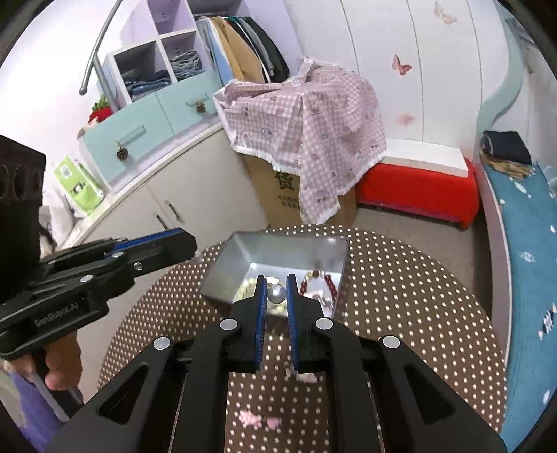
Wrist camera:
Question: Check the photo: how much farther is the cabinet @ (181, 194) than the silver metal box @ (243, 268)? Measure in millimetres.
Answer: 553

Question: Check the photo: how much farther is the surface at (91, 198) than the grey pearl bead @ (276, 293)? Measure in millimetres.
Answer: 575

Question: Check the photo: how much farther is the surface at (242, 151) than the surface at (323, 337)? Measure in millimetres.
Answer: 853

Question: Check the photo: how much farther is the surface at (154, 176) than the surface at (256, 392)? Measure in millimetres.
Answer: 550

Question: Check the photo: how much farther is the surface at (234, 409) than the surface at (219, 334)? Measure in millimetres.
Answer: 94

